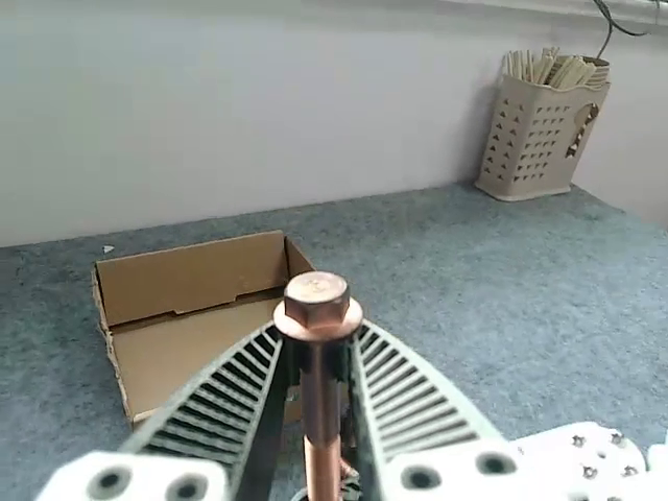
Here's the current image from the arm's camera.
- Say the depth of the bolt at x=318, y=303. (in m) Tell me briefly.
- Looking through the camera, the bolt at x=318, y=303 is about 0.111m away.
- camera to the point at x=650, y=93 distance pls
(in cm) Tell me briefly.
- Relative to the camera, the point at x=650, y=93 sits at a depth of 76.1cm.
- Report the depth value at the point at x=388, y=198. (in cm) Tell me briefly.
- In this image, the depth of the point at x=388, y=198 is roughly 62.3cm.
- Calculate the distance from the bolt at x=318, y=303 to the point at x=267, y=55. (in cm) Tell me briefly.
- The distance from the bolt at x=318, y=303 to the point at x=267, y=55 is 41.3cm.
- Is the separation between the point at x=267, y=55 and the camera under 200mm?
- no
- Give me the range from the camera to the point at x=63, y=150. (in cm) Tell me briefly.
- The point at x=63, y=150 is at a depth of 42.4cm.
